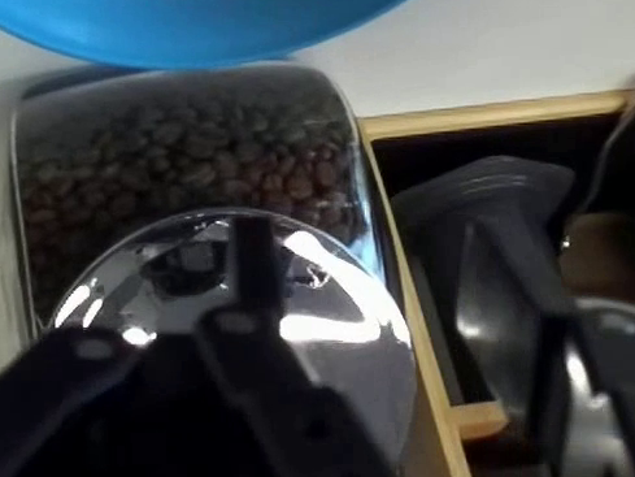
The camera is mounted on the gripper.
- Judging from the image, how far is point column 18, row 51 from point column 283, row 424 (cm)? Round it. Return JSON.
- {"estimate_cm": 31}
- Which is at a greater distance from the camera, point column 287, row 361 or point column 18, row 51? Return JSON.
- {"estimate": "point column 18, row 51"}
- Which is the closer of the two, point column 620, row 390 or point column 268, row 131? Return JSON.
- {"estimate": "point column 620, row 390"}
